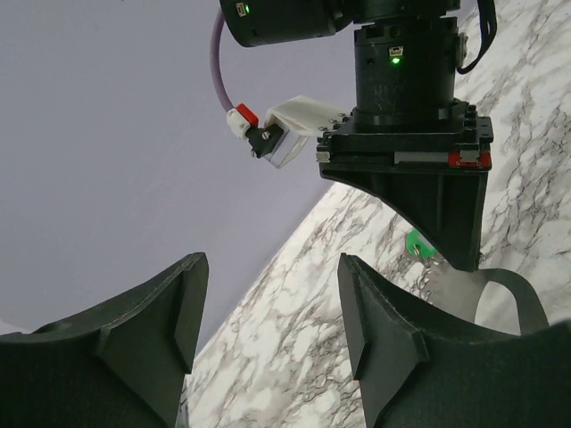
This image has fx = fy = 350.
1. How far does the spot at pixel (175, 301) lie from the point of view of this shot? [millimetres] Roughly is fine.
107
2. What is the depth value of the spot at pixel (355, 399)? [millimetres] Roughly is fine.
386
3. Could you estimate how far the spot at pixel (191, 61) is from the camera? [millimetres] Roughly is fine.
608
4. Along the viewing direction, how far away is the spot at pixel (136, 55)? [millimetres] Roughly is fine.
579
5. Let me know the depth of the spot at pixel (477, 72). [millimetres] Roughly is fine.
582
6. Range to the spot at pixel (355, 232)? [millimetres] Roughly is fine.
574
7. what is distance of the spot at pixel (143, 28) to the camera
[millimetres] Roughly is fine.
571
